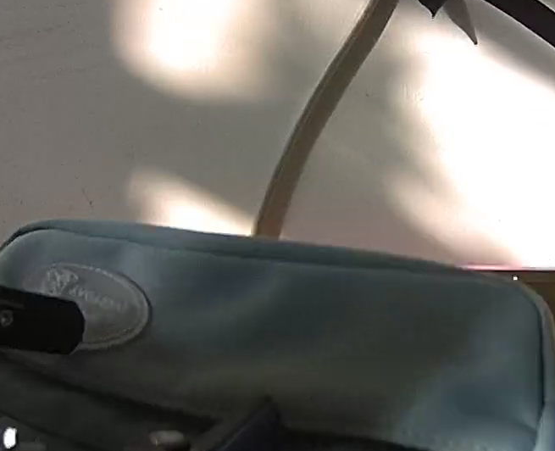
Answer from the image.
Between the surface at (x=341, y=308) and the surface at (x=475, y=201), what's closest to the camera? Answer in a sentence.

When the surface at (x=341, y=308) and the surface at (x=475, y=201) are compared by distance to the camera, the closer is the surface at (x=341, y=308).

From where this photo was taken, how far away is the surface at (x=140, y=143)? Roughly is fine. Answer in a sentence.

From the lens, the surface at (x=140, y=143) is about 42 centimeters away.

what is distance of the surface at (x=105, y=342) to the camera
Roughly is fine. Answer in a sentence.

The camera is separated from the surface at (x=105, y=342) by 18 centimeters.

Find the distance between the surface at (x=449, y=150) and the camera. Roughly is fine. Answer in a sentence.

The surface at (x=449, y=150) appears at a camera distance of 38 centimeters.

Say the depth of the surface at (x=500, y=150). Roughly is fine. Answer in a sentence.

From the viewpoint of this photo, the surface at (x=500, y=150) is 37 centimeters away.

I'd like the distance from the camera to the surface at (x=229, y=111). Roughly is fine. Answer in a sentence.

The surface at (x=229, y=111) has a depth from the camera of 40 centimeters.

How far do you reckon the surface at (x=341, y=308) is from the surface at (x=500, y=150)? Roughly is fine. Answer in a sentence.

In the real scene, the surface at (x=341, y=308) and the surface at (x=500, y=150) are separated by 26 centimeters, point to point.

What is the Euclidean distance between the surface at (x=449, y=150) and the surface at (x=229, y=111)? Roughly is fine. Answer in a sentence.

The distance separating the surface at (x=449, y=150) and the surface at (x=229, y=111) is roughly 14 centimeters.

